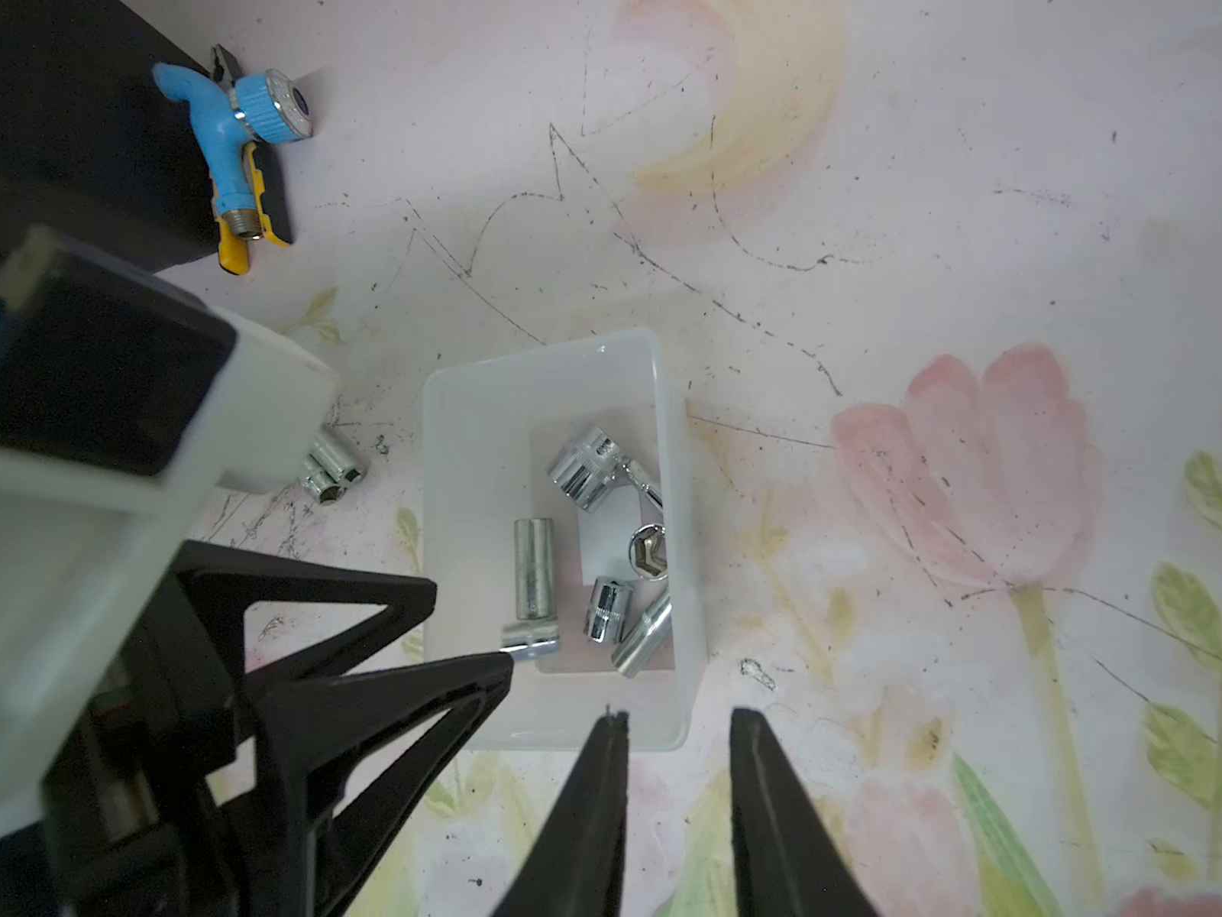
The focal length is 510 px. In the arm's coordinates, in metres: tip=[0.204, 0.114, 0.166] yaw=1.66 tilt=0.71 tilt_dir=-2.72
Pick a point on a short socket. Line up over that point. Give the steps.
Short socket: pixel (612, 594)
Going straight down, the gripper lands at: (763, 633)
Error right in the picture ≈ -0.069 m
Error up in the picture ≈ 0.016 m
Picture right, in the arm's axes = (cos(yaw), sin(yaw)) = (cos(1.66), sin(1.66)) = (-0.089, 0.996)
Picture up, in the arm's axes = (-sin(yaw), cos(yaw)) = (-0.996, -0.089)
Move = error right * picture right + error up * picture up = -0.069 * (-0.089, 0.996) + 0.016 * (-0.996, -0.089) = (-0.010, -0.070) m
New position = tip + move = (0.204, 0.114) + (-0.010, -0.070) = (0.194, 0.044) m
Distance to move = sqrt((-0.010)^2 + (-0.070)^2) = 0.071 m
Lined up already (within 0.02 m)? 0.071 >= 0.02, so no
